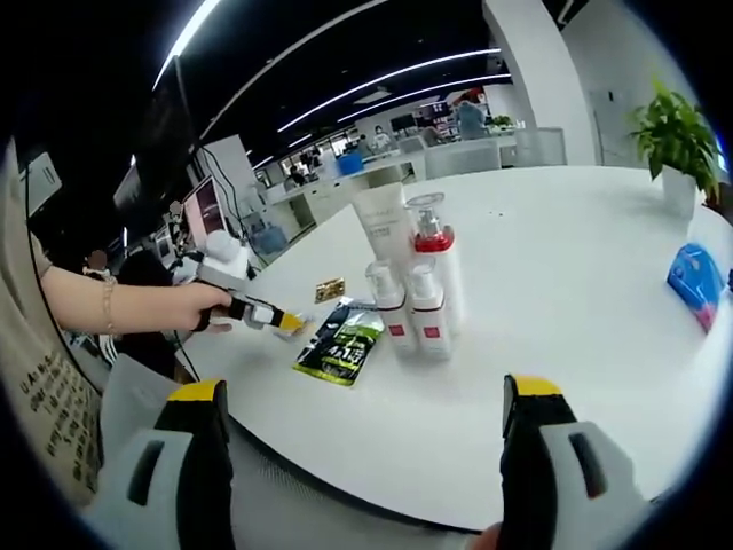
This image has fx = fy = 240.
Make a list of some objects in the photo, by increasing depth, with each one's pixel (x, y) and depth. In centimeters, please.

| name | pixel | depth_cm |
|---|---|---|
| white red pump bottle | [430, 317] | 21.5 |
| white red pump bottle | [433, 238] | 22.3 |
| white red pump bottle | [388, 292] | 22.8 |
| black green snack packet | [337, 352] | 31.4 |
| small gold packet | [332, 289] | 48.4 |
| computer monitor | [204, 212] | 68.9 |
| gray office chair | [471, 156] | 99.2 |
| gray office chair | [545, 146] | 118.2 |
| computer monitor | [165, 250] | 123.2 |
| blue bin | [349, 164] | 282.1 |
| gray office chair | [411, 144] | 314.6 |
| green potted plant | [502, 120] | 360.6 |
| computer monitor | [407, 122] | 454.3 |

